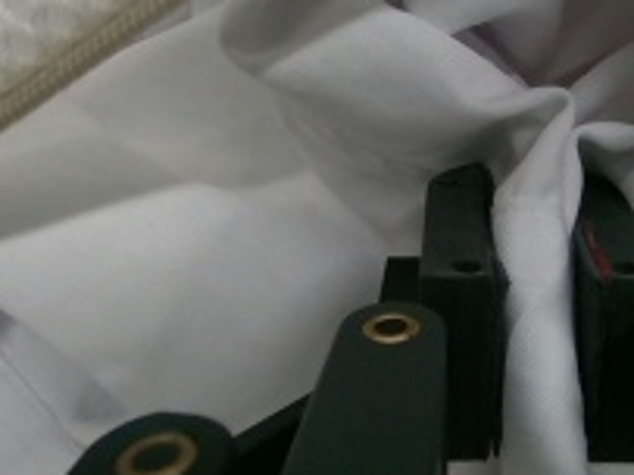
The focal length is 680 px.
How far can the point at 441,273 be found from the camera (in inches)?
2.95

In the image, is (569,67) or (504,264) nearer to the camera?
(504,264)

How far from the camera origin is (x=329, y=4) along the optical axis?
3.87 inches

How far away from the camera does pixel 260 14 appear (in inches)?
4.06

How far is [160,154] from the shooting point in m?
0.152

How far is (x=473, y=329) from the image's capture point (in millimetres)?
75

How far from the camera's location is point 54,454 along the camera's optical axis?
4.50 inches

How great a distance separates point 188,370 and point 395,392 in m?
0.062

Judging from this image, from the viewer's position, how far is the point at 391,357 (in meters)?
0.066

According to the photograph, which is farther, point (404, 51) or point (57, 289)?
point (57, 289)

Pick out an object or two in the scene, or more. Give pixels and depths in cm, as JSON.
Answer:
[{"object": "white cloth", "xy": [260, 192], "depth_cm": 14.3}]

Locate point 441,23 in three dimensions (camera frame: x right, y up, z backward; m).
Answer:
(0.019, 0.032, -0.099)

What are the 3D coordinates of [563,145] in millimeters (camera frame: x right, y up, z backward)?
(33, 12, -87)

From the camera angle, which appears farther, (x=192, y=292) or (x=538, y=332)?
(x=192, y=292)

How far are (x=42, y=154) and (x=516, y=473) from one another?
116mm

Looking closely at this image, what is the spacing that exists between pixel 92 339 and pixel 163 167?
0.140 ft

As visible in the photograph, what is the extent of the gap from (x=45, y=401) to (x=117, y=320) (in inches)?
0.63

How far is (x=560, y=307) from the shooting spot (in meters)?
0.079
